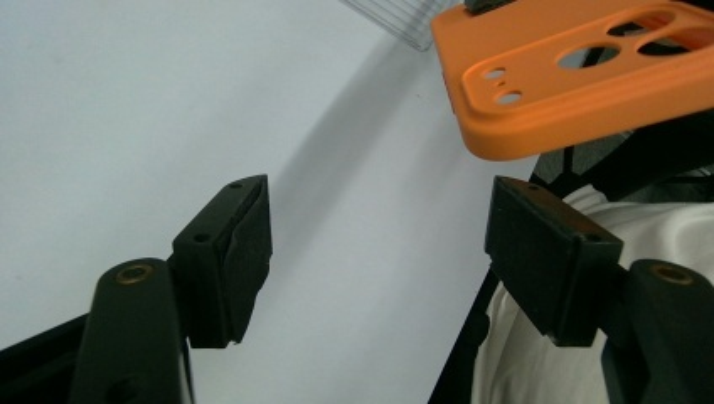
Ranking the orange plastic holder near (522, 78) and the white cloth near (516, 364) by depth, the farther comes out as the white cloth.
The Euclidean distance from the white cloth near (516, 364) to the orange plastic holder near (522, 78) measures 25 cm.
